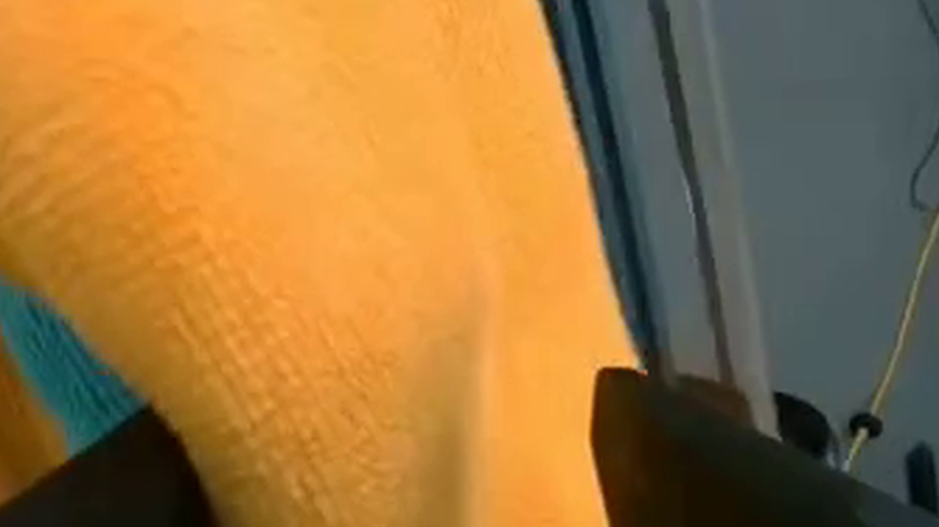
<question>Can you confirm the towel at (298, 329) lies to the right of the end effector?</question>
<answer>no</answer>
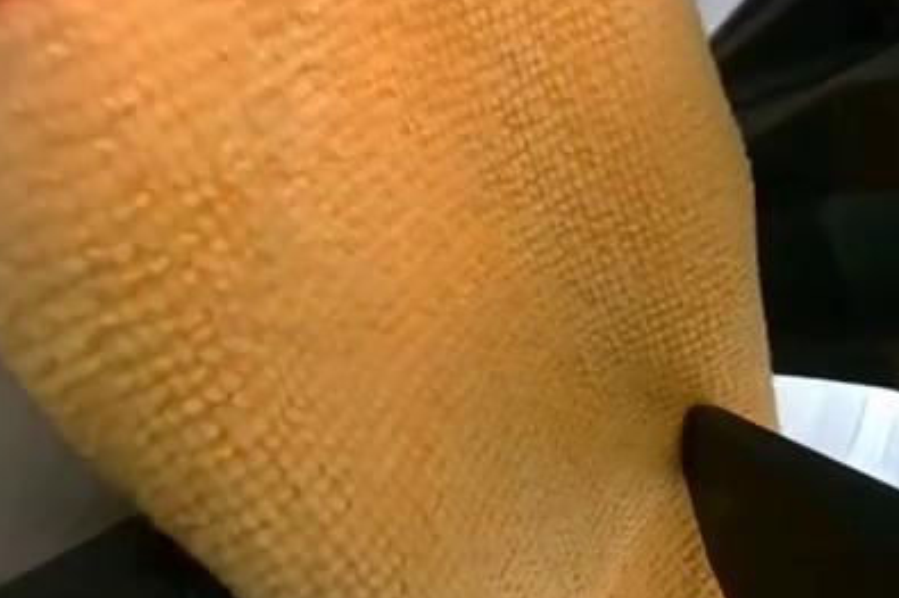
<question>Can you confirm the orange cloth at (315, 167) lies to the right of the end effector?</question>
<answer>no</answer>
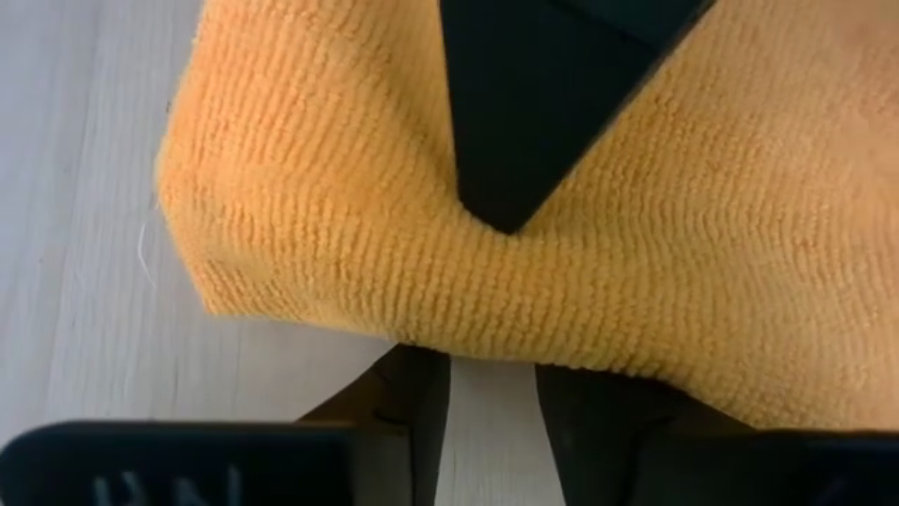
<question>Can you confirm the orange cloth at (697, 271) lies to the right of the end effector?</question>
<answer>yes</answer>
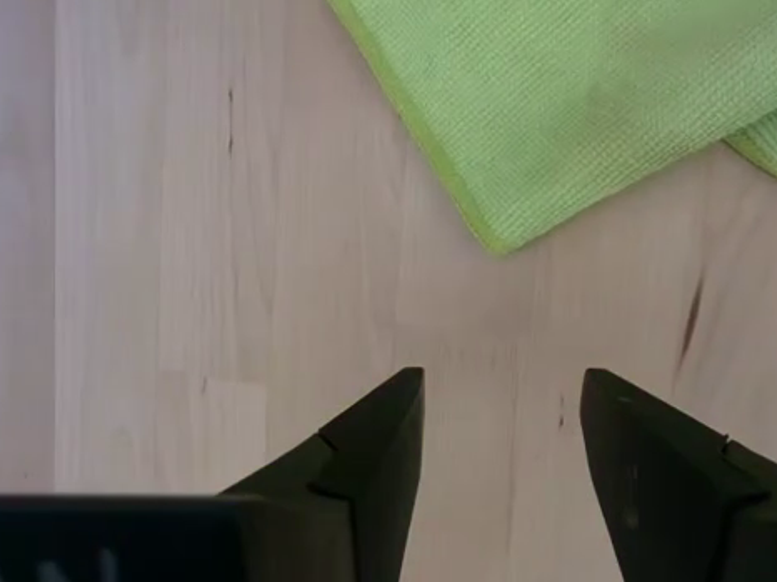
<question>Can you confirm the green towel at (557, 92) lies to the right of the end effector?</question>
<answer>yes</answer>
